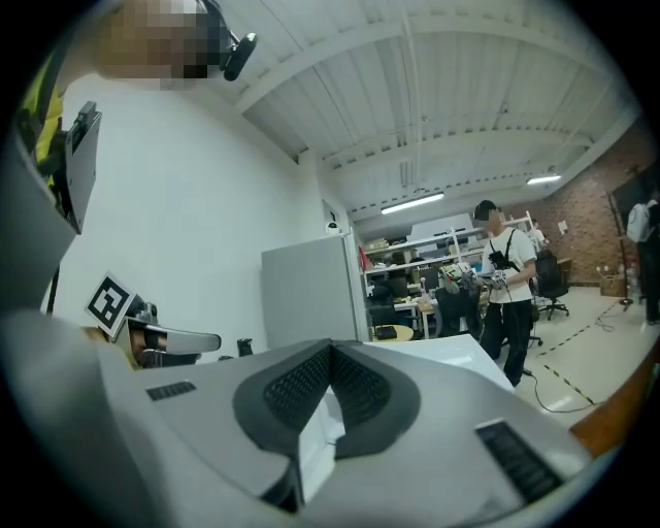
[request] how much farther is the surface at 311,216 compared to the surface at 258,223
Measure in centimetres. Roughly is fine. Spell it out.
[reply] forty-eight centimetres
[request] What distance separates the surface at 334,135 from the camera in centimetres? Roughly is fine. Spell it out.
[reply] one hundred fifty-six centimetres
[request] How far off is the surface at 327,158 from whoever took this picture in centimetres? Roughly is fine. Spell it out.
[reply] one hundred ninety centimetres
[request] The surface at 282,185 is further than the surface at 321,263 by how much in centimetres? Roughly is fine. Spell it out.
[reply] sixty-one centimetres
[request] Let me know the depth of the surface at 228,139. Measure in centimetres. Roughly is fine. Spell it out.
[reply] eighty-five centimetres
